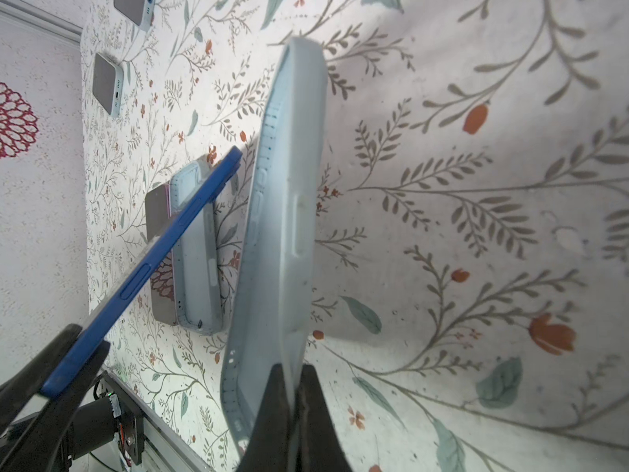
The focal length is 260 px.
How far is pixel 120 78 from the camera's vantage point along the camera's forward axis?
15.29 inches

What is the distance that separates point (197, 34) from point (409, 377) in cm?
31.8

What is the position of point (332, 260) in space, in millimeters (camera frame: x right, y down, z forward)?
(10, 13, 157)

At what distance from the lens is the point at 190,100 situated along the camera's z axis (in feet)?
0.851

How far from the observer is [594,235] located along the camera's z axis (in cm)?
9.4

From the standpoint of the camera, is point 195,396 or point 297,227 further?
point 195,396

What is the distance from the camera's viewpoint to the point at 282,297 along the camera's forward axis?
78mm

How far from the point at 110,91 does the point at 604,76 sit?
0.558 m

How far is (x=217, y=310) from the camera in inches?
9.06

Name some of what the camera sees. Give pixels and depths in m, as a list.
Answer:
- pale blue case (283, 205): 0.076 m

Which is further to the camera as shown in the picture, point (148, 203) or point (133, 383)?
point (133, 383)

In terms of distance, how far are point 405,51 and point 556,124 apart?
69 mm

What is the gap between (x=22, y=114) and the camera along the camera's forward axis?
1.800ft

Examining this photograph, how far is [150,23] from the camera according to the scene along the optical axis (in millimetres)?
319

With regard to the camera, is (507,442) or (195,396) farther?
(195,396)

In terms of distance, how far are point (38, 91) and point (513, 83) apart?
0.914 meters

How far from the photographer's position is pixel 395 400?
13.7 cm

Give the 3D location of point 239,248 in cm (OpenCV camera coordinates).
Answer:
(-6.2, 0.9, 21.2)
